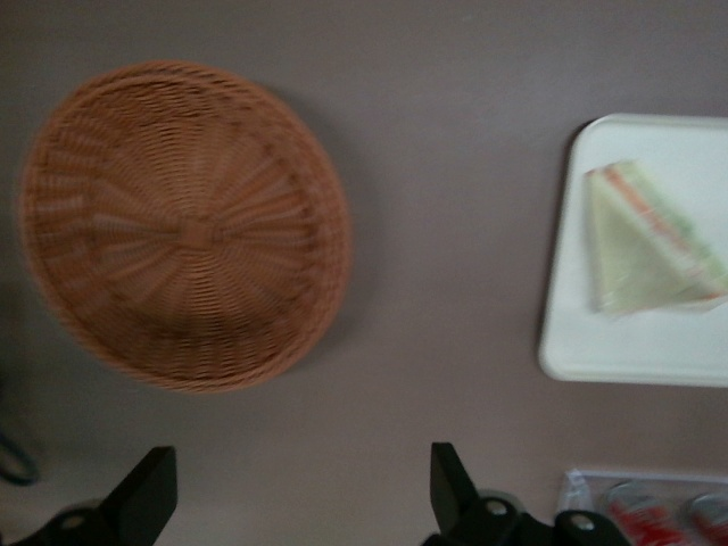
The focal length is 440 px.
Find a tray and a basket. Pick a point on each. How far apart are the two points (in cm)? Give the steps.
Tray: at (661, 346), depth ≈ 45.9 cm
Basket: at (185, 230), depth ≈ 43.0 cm
Difference in the image plane ≈ 50.0 cm
Depth difference = 45.9 - 43.0 = 2.9 cm
Straight-line distance = √(difference in the image plane² + depth difference²) = √(50.0² + 2.9²) = 50.1 cm
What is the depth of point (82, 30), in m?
0.394
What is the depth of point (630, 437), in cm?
49.0
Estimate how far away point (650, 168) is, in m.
0.416
